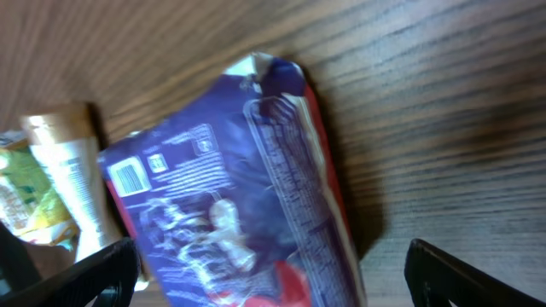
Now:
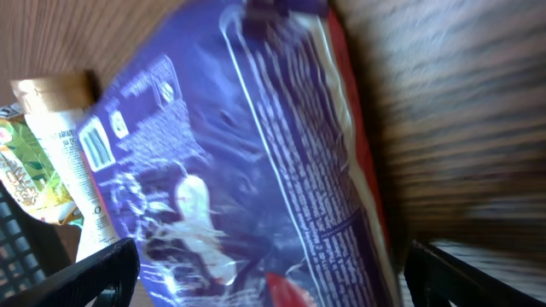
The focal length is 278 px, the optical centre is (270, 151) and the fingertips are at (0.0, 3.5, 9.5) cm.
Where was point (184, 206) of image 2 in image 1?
[216, 220]
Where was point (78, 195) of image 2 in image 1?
[82, 216]
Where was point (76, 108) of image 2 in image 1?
[80, 138]
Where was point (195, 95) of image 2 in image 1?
[226, 149]
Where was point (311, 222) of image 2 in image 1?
[301, 226]
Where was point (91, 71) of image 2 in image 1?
[93, 104]
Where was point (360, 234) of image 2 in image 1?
[331, 231]
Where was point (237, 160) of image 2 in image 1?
[255, 190]
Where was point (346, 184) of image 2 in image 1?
[321, 201]
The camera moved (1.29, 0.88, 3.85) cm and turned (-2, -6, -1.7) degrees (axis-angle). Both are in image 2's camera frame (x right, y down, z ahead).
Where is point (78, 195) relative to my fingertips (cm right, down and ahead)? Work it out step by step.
Match in image 1: (82, 216)
Lens distortion: small
With the camera's turn undone = (82, 216) rotated by (2, 6, 1.7) degrees = (121, 197)
Shift in x = 121 − 78 = 43 px
Pixels from centre = 121 − 270 = -149 px
Depth = (focal length × move right − pixels from centre × move ahead) ÷ shift = (278 × 1.29 − (-149) × 3.85) ÷ 43 = (358.62 − (-573.65)) ÷ 43 = 932.27 ÷ 43 = 21.7 cm
Right of the camera ≈ -15.2 cm
Down from the camera ≈ 3.5 cm
From the fingertips = (right, down, depth) − fingertips = (-15.2, 3.5, 21.7) − (0.0, 3.5, 9.5) = (-15.2, 0.0, 12.2) cm
Between the fingers? no
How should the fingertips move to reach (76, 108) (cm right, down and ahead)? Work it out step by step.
Match in image 1: (80, 138)
Lens distortion: small
With the camera's turn undone = (80, 138) rotated by (2, 6, 1.7) degrees = (120, 124)
Shift in x = 120 − 76 = 44 px
Pixels from centre = 120 − 270 = -150 px
Depth = (focal length × move right − pixels from centre × move ahead) ÷ shift = (278 × 1.29 − (-150) × 3.85) ÷ 44 = (358.62 − (-577.5)) ÷ 44 = 936.12 ÷ 44 = 21.3 cm
Right of the camera ≈ -15.1 cm
Down from the camera ≈ -3.4 cm
From the fingertips = (right, down, depth) − fingertips = (-15.1, -3.4, 21.3) − (0.0, 3.5, 9.5) = (-15.1, -6.9, 11.8) cm
Between the fingers? no
